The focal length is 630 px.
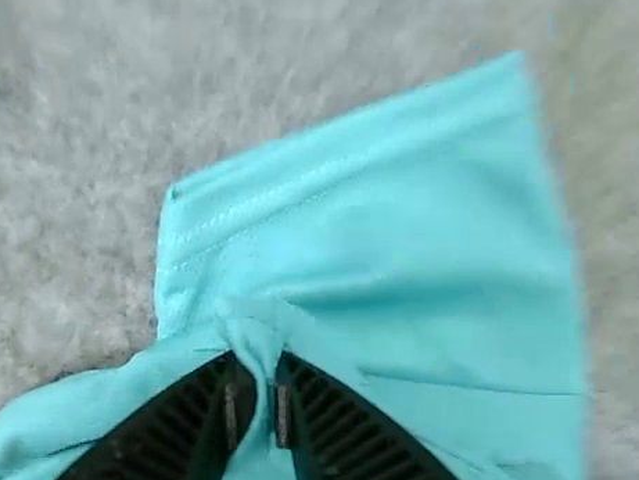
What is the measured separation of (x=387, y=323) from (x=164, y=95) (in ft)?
0.274

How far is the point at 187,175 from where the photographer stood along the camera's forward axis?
167 mm

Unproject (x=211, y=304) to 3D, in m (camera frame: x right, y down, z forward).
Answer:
(-0.028, 0.016, 0.158)

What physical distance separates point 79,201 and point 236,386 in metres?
0.075

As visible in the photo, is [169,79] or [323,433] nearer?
[323,433]

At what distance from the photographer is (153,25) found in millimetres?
160

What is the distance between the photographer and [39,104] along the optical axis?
0.520 feet

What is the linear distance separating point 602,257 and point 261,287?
0.107 meters

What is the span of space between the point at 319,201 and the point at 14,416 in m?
0.092

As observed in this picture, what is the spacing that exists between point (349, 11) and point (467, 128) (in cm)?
4.3

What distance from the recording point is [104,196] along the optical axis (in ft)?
0.546

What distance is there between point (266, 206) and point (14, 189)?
0.066 m

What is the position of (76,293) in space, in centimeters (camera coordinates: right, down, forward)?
(-6.7, 1.5, 17.0)

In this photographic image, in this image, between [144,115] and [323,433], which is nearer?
[323,433]

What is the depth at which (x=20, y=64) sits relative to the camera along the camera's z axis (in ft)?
0.512

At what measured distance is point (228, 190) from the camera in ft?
0.527

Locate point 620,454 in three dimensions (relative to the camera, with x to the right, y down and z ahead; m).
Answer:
(0.097, 0.069, 0.208)

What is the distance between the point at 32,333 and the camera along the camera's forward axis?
16.9cm

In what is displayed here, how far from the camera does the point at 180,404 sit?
0.366 feet

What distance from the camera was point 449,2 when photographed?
174 mm
